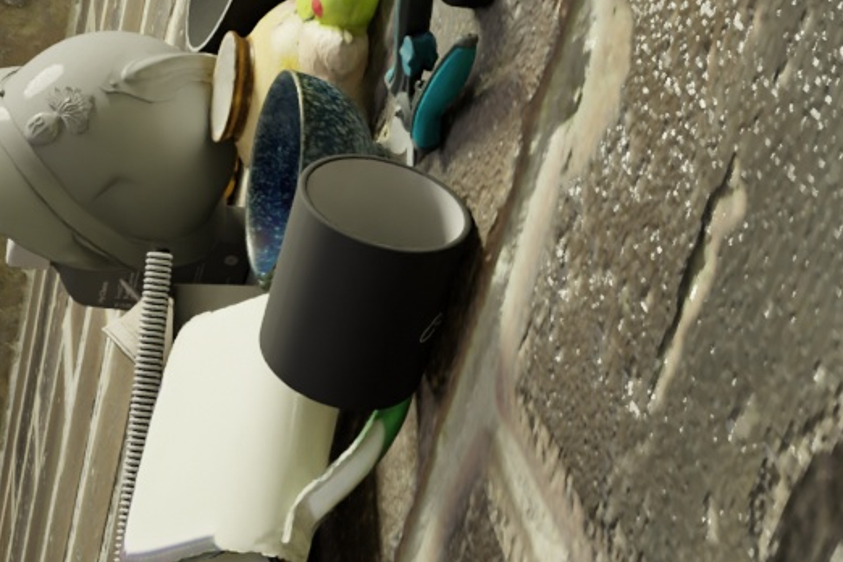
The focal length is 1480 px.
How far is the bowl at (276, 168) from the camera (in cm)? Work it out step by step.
Edges: (368, 127), (249, 259)
True size ≈ 9.5 cm
Apparent size = √((368 - 249)² + (259 - 127)²) = 178 px
Distance = focal length · true size / apparent size = 1480 · 9.5 / 178 = 79.0 cm
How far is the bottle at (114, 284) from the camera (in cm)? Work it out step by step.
Edges: (7, 262), (243, 220)
True size ≈ 17.7 cm
Apparent size = √((243 - 7)² + (262 - 220)²) = 240 px
Distance = focal length · true size / apparent size = 1480 · 17.7 / 240 = 109.2 cm
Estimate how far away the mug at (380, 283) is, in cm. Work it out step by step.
Edges: (403, 164), (329, 406)
True size ≈ 11.7 cm
Apparent size = √((403 - 329)² + (406 - 164)²) = 253 px
Distance = focal length · true size / apparent size = 1480 · 11.7 / 253 = 68.4 cm
